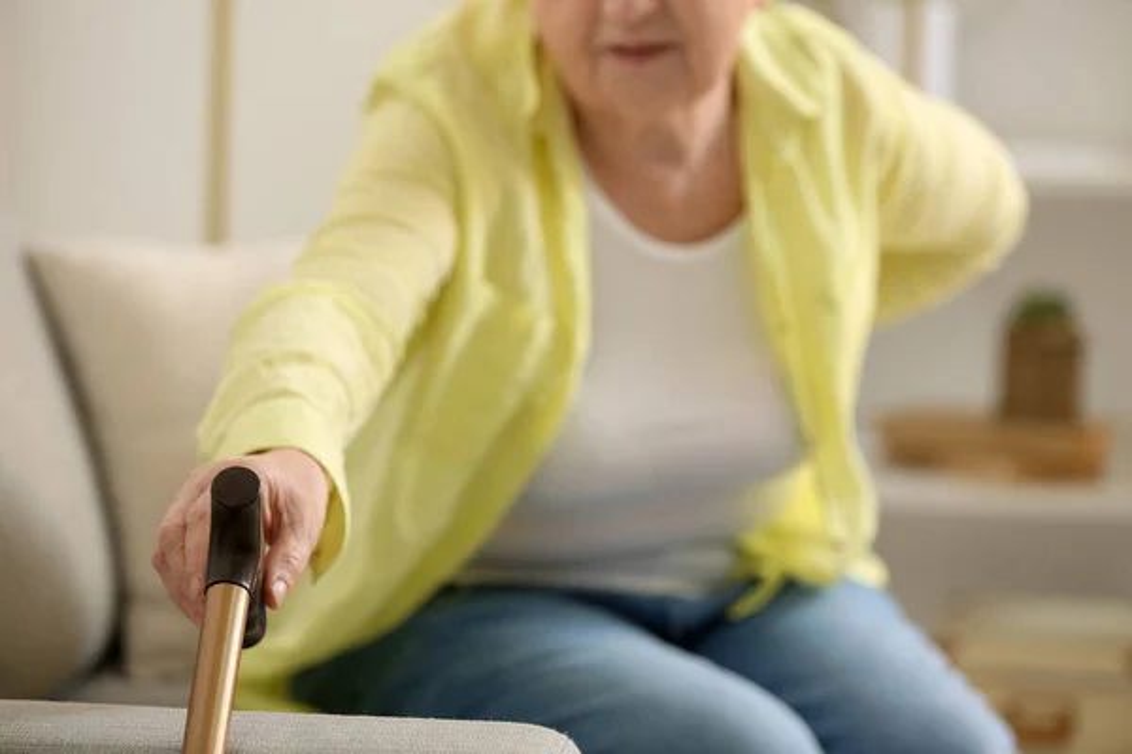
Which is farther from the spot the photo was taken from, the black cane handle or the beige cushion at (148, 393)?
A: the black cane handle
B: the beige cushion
B
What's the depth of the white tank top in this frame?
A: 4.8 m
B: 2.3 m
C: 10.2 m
B
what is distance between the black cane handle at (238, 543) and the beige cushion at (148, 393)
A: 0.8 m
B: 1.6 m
A
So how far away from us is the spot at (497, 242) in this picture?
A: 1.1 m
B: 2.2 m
B
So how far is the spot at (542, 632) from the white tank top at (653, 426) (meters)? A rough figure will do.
0.2 m
